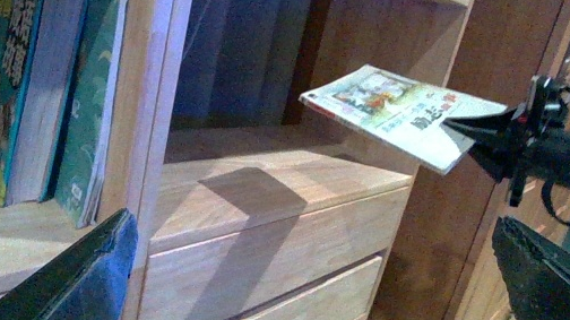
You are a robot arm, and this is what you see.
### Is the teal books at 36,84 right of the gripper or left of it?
left

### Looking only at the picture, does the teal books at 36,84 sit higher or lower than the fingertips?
higher

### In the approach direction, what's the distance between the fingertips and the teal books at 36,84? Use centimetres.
about 30.5 centimetres

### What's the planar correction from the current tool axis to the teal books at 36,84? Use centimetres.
left: 22.7 centimetres, down: 9.8 centimetres

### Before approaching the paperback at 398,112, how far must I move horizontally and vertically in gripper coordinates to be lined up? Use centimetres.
right: 12.5 centimetres, down: 15.0 centimetres

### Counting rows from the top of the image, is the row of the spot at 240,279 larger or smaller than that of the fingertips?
larger

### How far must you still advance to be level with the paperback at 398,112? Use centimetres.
about 34.7 centimetres

